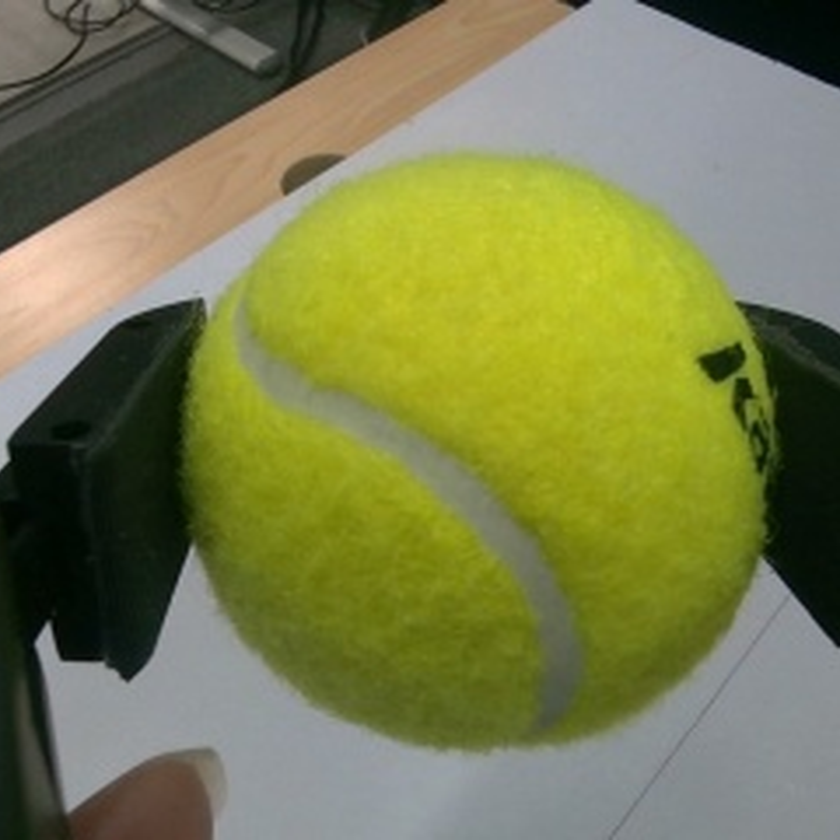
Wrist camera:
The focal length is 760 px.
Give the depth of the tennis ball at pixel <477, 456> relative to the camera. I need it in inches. 2.8 inches
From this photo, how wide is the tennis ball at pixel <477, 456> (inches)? 2.6 inches
